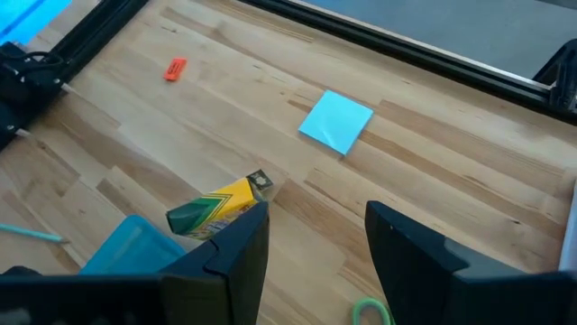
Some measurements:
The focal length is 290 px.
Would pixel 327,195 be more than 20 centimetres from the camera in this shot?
Yes.
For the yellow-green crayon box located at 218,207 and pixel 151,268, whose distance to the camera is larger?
Probably pixel 151,268.
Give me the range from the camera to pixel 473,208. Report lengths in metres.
The camera is 0.339 metres from pixel 473,208.
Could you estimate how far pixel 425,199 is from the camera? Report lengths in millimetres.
It's about 353 millimetres away.
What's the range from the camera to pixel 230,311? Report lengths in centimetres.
It's roughly 6.1 centimetres from the lens.
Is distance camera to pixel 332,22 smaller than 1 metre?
Yes.
